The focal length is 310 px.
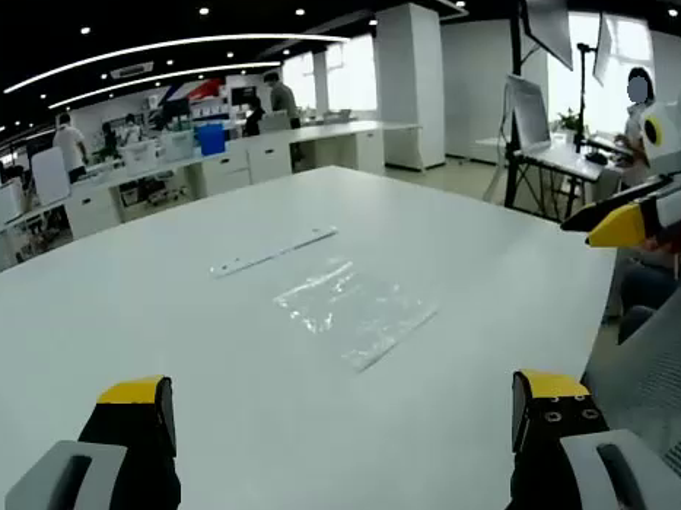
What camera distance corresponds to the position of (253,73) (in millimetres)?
5853

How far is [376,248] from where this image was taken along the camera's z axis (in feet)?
2.12

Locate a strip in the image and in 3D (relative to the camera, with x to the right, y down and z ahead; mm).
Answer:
[280,251], at (-130, -7, 668)

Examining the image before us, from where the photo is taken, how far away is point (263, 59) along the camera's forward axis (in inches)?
228.55

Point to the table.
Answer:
[82, 351]

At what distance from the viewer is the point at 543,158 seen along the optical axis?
0.72m

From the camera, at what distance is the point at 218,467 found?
24.3cm

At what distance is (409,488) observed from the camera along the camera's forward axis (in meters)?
0.22

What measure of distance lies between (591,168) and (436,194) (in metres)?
0.53

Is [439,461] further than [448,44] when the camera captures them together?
No

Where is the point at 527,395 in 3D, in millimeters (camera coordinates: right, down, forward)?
(63, 49, 84)

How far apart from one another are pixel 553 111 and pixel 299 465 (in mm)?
4656

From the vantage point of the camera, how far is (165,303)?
50.3 cm

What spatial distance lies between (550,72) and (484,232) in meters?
4.18

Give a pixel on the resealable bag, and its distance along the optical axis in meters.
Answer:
(353, 306), 0.480 meters

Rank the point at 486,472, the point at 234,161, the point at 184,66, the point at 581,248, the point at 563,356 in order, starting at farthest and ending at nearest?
the point at 184,66 → the point at 234,161 → the point at 581,248 → the point at 563,356 → the point at 486,472

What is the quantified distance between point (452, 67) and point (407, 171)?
2.08m

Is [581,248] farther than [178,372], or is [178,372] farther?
[581,248]

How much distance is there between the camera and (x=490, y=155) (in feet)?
14.57

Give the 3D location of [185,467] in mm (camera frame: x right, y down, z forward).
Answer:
(-159, 225, 237)
